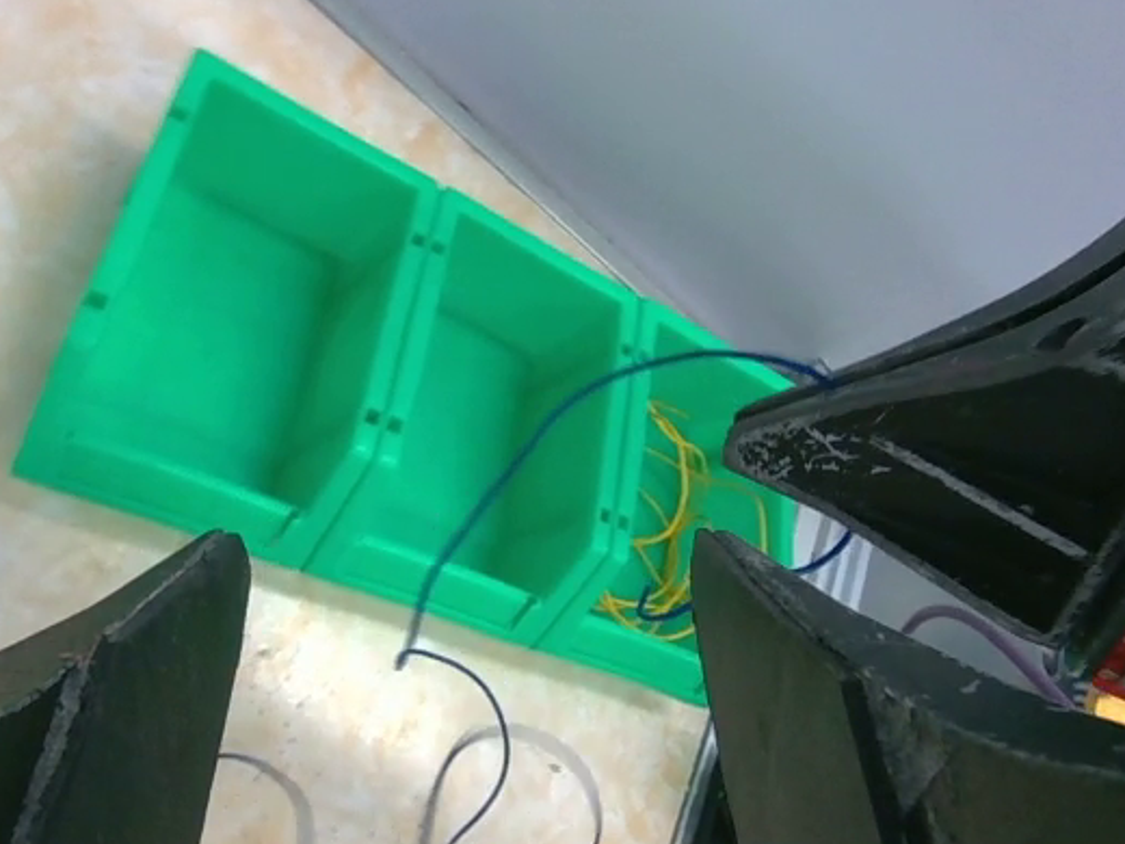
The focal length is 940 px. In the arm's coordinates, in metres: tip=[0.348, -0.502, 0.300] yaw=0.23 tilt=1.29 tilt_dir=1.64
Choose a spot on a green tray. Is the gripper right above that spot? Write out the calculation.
Green tray: at (219, 388)
Spot straight below the gripper: (115, 695)
Gap right in the picture ≈ 0.025 m
Gap up in the picture ≈ 0.139 m
Picture right, in the arm's axes = (cos(yaw), sin(yaw)) = (cos(0.23), sin(0.23)) = (0.974, 0.228)
Picture up, in the arm's axes = (-sin(yaw), cos(yaw)) = (-0.228, 0.974)
Move = gap right × picture right + gap up × picture up = 0.025 × (0.974, 0.228) + 0.139 × (-0.228, 0.974) = (-0.007, 0.141) m
Goal = tip + move = (0.348, -0.502) + (-0.007, 0.141) = (0.341, -0.361) m
Distance to move = √((-0.007)² + 0.141²) = 0.141 m
Lined up (within 0.02 m)? 0.141 ≥ 0.02, so no
